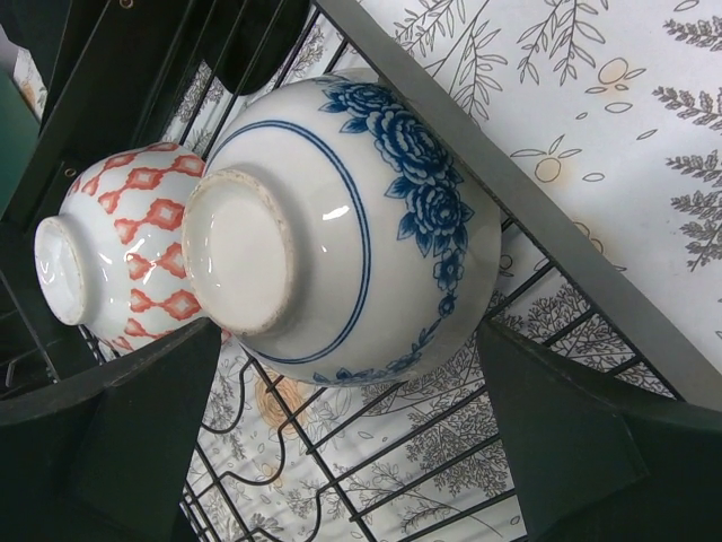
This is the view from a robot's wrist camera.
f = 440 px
Of the blue-flower bowl at (x=372, y=216) and the red-diamond bowl at (x=125, y=260), the shallower in depth is the blue-flower bowl.
Side to side, the width of the blue-flower bowl at (x=372, y=216) is about 3.9 inches.
